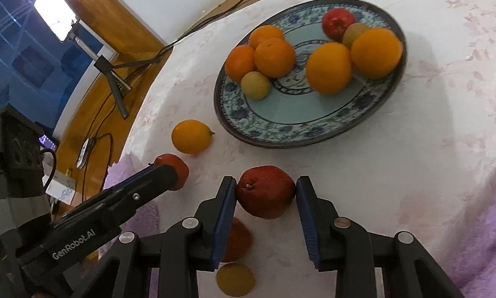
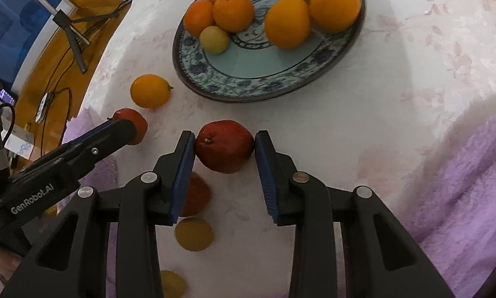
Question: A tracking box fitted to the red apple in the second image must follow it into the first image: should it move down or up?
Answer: down

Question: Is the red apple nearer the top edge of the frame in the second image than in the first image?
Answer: yes

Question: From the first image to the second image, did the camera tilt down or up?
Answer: down

